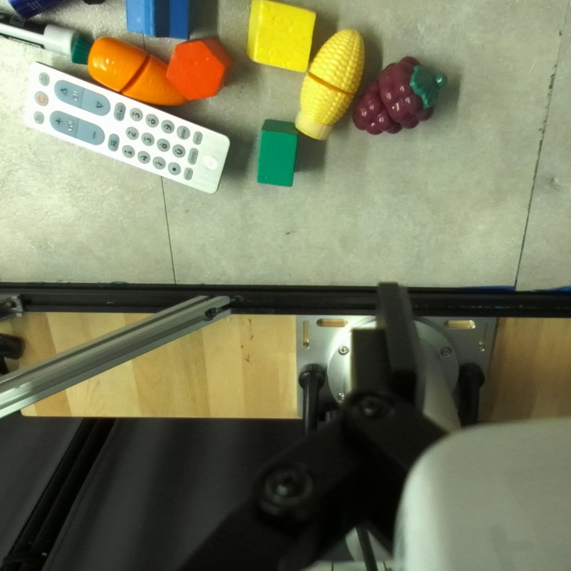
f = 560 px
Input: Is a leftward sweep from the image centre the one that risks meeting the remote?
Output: yes
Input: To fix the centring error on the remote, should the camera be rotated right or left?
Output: left
